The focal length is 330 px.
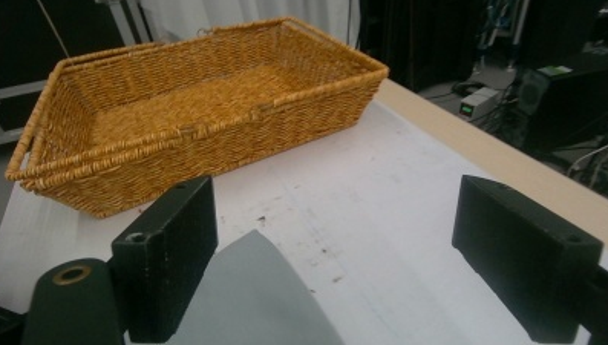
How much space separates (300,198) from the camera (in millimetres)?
361

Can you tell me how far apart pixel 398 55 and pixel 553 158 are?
78.9 cm

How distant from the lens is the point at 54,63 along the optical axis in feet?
4.860

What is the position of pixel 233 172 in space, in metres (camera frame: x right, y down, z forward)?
(-0.085, 0.000, 0.404)

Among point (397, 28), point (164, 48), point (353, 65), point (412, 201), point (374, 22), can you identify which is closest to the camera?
point (412, 201)

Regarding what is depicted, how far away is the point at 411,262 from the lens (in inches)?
11.31

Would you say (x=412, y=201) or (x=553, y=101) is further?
(x=553, y=101)

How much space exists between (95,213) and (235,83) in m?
0.338

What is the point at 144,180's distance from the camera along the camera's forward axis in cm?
34.7

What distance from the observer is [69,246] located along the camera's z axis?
1.088ft

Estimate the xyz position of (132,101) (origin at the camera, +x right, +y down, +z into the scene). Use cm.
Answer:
(-29.4, -12.1, 57.0)

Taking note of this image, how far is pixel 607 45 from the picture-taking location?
2.043m

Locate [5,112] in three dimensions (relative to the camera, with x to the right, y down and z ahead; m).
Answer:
(-1.347, -0.269, 1.496)

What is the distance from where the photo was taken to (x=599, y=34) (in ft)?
6.818

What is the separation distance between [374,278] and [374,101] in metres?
0.315

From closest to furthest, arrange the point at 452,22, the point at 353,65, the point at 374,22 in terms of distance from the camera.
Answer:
1. the point at 353,65
2. the point at 374,22
3. the point at 452,22

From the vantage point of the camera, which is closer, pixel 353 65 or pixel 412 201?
pixel 412 201

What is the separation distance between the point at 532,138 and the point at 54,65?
82.45 inches

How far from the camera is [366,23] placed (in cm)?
139.3

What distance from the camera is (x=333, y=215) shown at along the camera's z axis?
1.108ft

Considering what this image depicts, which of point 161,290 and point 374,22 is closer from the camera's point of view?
point 161,290

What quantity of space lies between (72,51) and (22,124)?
428 millimetres

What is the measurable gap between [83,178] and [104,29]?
1.536m
